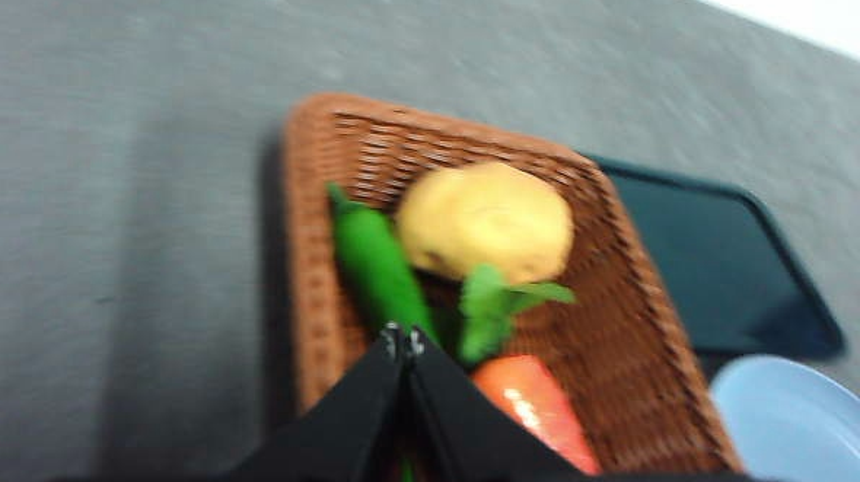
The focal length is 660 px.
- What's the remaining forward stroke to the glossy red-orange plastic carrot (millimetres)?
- It's 120 mm.
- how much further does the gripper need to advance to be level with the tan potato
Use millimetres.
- Approx. 174 mm.
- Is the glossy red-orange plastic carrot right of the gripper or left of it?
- That's right.
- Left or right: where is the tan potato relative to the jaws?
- Right, I think.
